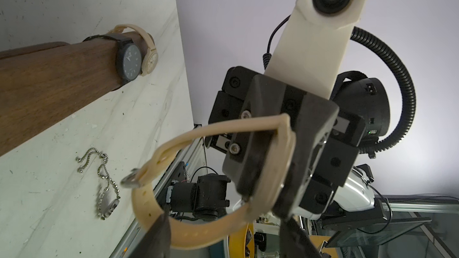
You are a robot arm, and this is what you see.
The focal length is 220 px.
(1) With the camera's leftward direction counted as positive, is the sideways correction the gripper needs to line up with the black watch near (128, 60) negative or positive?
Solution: Positive.
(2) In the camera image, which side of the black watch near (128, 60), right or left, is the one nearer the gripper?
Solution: Right.
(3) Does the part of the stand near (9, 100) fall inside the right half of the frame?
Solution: No.
